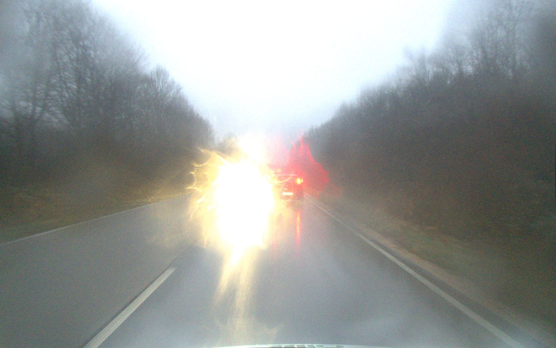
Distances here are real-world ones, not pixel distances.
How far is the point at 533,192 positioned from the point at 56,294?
45.7 ft

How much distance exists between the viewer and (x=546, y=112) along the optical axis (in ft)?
62.4

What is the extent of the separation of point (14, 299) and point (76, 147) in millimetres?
20082

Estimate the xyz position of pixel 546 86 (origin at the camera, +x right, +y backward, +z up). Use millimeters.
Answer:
(11870, -20994, 3630)

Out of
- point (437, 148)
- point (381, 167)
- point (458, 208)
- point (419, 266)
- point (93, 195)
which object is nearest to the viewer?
point (419, 266)

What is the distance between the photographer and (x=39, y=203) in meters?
17.9

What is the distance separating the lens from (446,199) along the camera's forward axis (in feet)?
62.0

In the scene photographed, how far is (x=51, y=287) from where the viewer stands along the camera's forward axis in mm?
6157

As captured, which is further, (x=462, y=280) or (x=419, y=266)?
(x=419, y=266)

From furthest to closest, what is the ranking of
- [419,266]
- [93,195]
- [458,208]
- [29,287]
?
[93,195] > [458,208] > [419,266] > [29,287]

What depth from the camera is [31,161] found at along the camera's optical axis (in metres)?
20.2

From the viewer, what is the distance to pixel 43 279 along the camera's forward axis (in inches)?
259

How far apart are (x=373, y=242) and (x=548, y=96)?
13774 mm

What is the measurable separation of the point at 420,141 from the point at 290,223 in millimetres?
9744

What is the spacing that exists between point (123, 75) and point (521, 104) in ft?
80.6

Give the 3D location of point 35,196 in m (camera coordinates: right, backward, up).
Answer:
(-9.84, -18.65, -0.95)

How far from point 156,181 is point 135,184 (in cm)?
457

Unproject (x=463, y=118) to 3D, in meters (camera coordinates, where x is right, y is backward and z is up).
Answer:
(9.31, -24.07, 2.56)

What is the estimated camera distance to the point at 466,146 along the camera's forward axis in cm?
1913

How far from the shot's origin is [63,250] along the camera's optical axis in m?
8.87

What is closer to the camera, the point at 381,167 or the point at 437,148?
the point at 437,148

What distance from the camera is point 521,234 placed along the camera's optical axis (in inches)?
546

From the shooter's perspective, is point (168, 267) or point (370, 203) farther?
point (370, 203)
